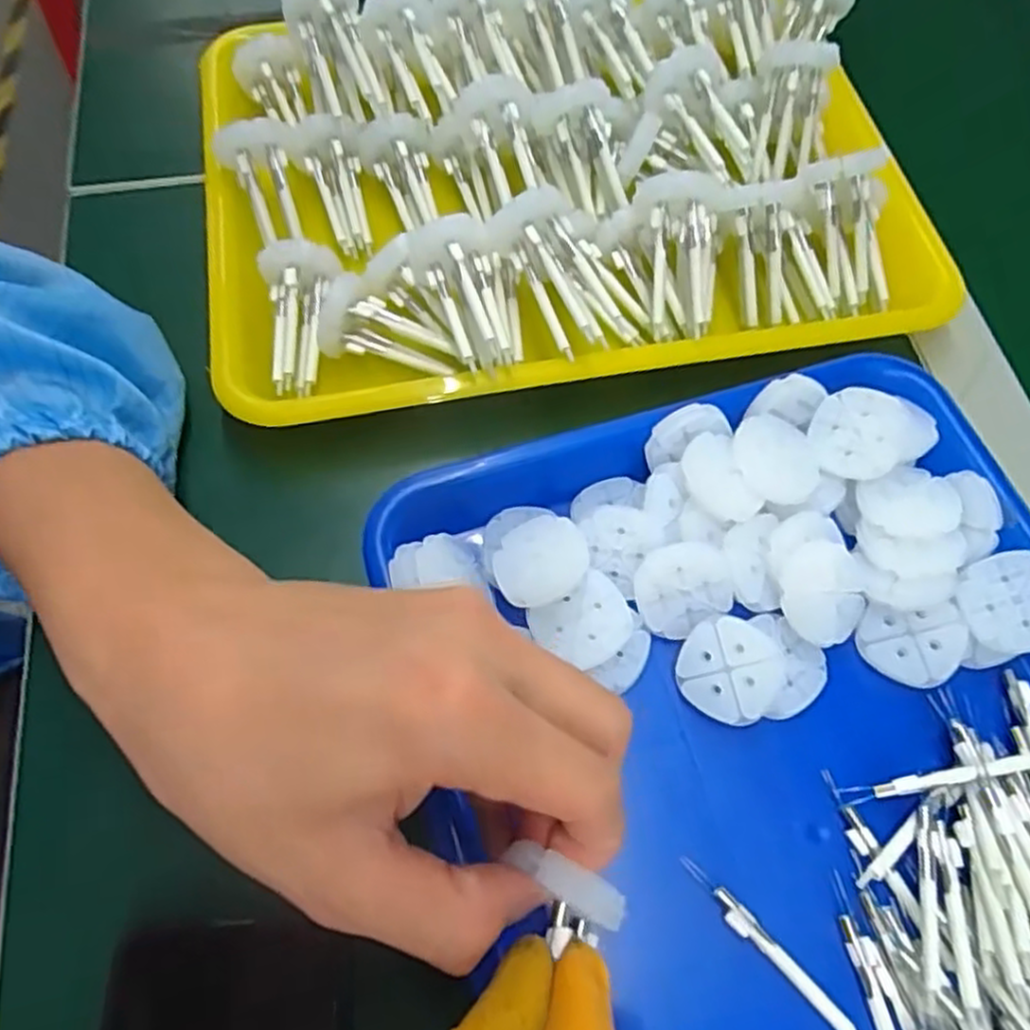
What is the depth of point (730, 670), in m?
0.262
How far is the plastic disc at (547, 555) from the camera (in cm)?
27.5
